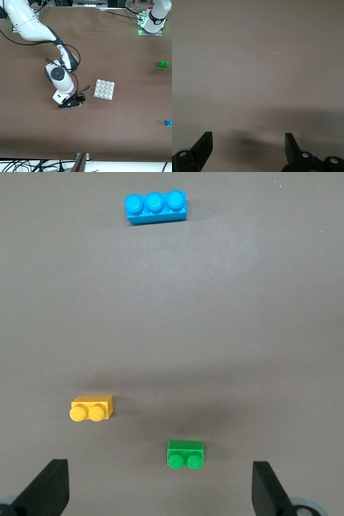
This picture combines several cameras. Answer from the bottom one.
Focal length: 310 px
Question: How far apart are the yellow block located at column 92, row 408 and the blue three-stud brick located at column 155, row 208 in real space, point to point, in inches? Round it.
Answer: They're about 13 in apart.

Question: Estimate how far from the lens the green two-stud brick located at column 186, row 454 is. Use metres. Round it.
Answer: About 0.53 m from the camera.

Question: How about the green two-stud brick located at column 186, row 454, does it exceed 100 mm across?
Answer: no

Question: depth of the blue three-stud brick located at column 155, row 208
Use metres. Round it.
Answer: 0.47 m, roughly.

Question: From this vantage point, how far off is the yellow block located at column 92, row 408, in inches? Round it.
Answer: Its depth is about 20 in.

